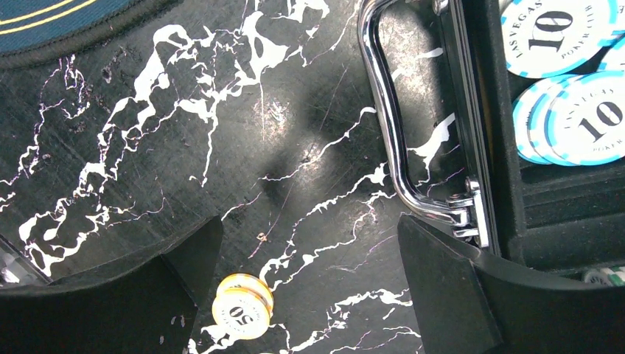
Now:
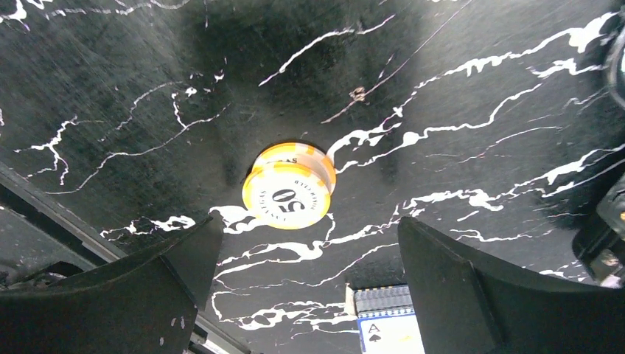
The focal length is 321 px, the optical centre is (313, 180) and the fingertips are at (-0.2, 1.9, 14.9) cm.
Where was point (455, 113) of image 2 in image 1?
[328, 237]
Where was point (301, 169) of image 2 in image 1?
[241, 290]
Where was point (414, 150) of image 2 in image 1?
[315, 266]
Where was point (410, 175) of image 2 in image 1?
[323, 285]
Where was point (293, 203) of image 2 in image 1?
[244, 317]
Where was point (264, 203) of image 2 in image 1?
[226, 319]
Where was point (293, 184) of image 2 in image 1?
[239, 302]
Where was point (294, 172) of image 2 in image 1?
[237, 293]
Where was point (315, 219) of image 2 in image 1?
[263, 328]
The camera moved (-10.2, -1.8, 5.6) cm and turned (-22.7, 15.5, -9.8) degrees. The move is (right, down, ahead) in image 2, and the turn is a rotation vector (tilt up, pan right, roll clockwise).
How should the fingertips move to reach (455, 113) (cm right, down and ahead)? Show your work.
In image 1: (328, 237)
Lens distortion: small
Without the rotation = (328, 237) rotated by (22.7, -15.5, 9.8) degrees = (240, 102)
Shift in x = 240 - 455 = -215 px
Pixels from centre = 240 - 313 = -73 px
Depth = (focal length × move right - pixels from centre × move ahead) / shift = (321 × (-10.2) - (-73) × 5.6) / (-215) = (-3274.2 - (-408.8)) / (-215) = -2865.4 / (-215) = 13.3 cm
Right of the camera = (x - centre x) × depth / focal length = (455 - 313) × 13.3 / 321 = 5.9 cm
Down from the camera = (y - centre y) × depth / focal length = (113 - 180) × 13.3 / 321 = -2.8 cm
Offset = (right, down, depth) - fingertips = (5.9, -2.8, 13.3) - (-0.2, 1.9, 14.9) = (6.1, -4.7, -1.6) cm
Between the fingers? no
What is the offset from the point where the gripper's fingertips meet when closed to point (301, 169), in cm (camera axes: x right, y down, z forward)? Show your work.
In image 1: (241, 290)
Lens distortion: small
Without the rotation = (241, 290) rotated by (22.7, -15.5, 9.8) degrees = (139, 141)
Shift in x = 139 - 301 = -162 px
Pixels from centre = 139 - 313 = -174 px
Depth = (focal length × move right - pixels from centre × move ahead) / shift = (321 × (-10.2) - (-174) × 5.6) / (-162) = (-3274.2 - (-974.4)) / (-162) = -2299.8 / (-162) = 14.2 cm
Right of the camera = (x - centre x) × depth / focal length = (301 - 313) × 14.2 / 321 = -0.5 cm
Down from the camera = (y - centre y) × depth / focal length = (169 - 180) × 14.2 / 321 = -0.5 cm
Offset = (right, down, depth) - fingertips = (-0.5, -0.5, 14.2) - (-0.2, 1.9, 14.9) = (-0.3, -2.4, -0.7) cm
Between the fingers? no
